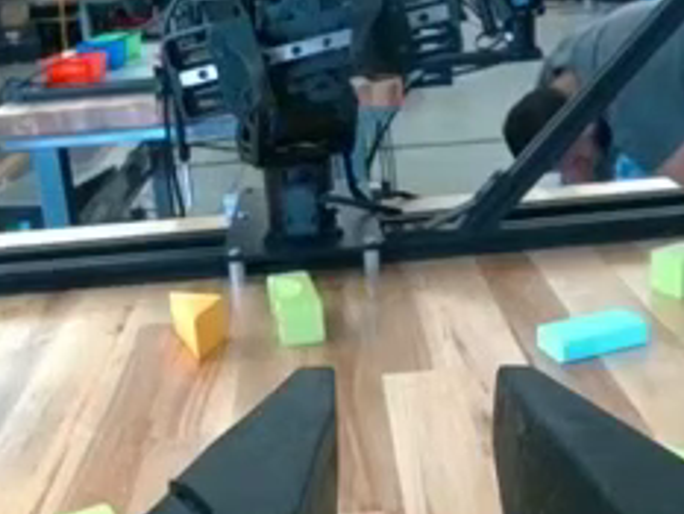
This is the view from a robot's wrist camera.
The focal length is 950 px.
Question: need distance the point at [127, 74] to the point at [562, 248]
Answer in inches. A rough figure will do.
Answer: That's roughly 52 in.

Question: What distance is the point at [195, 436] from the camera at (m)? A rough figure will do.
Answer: About 0.53 m from the camera.

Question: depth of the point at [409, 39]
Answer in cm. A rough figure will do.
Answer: About 61 cm from the camera.

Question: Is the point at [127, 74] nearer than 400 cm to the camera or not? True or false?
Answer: true

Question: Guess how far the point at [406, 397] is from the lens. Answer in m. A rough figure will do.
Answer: Roughly 0.55 m.

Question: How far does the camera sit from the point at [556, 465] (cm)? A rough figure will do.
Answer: It's 8 cm away.

